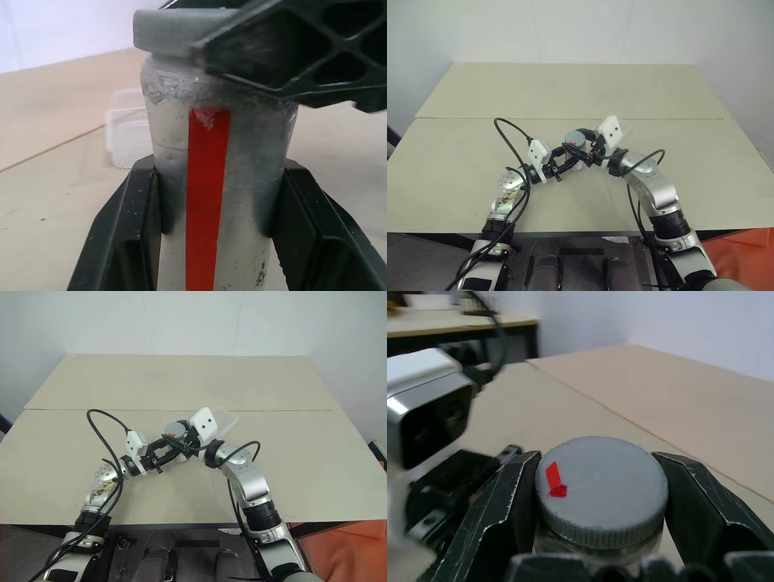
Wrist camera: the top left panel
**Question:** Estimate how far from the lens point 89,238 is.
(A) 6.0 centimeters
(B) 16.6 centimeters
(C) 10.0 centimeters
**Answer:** A

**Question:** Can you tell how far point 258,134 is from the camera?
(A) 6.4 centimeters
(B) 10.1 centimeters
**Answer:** A

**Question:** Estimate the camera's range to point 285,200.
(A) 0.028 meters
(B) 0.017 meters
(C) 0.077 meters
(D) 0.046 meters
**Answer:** C

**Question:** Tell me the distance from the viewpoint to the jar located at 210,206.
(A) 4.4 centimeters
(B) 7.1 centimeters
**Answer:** B

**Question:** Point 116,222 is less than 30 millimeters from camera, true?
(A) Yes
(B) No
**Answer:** B

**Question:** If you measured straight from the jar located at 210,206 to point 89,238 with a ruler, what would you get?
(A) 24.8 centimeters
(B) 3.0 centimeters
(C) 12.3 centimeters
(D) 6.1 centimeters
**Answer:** B

